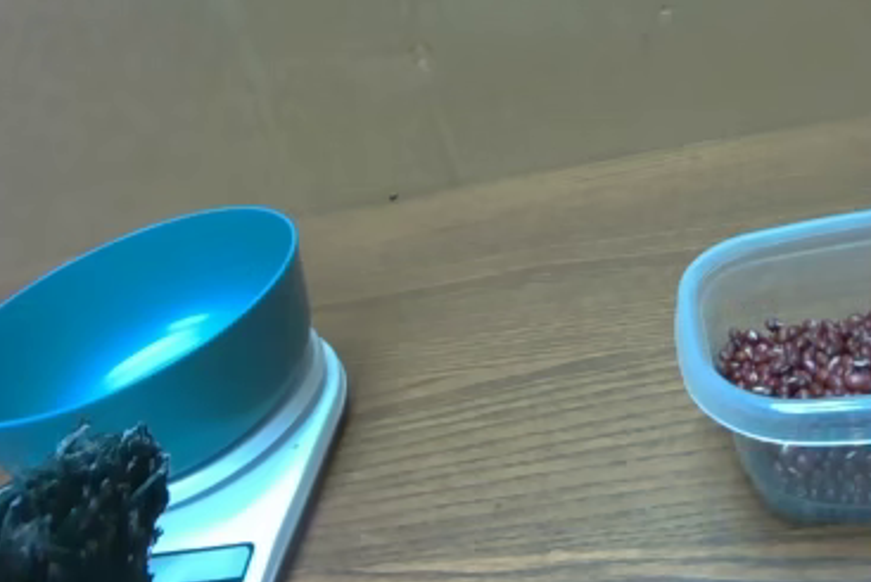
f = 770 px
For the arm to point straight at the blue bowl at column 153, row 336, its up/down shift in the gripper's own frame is 0.18 m down.
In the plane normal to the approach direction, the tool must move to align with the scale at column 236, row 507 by 0.14 m left and 0.19 m down.
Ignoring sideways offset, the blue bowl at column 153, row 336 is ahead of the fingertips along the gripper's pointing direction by 0.29 m.
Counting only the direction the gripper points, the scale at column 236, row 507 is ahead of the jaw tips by 0.18 m.
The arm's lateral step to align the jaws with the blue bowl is 0.22 m left.
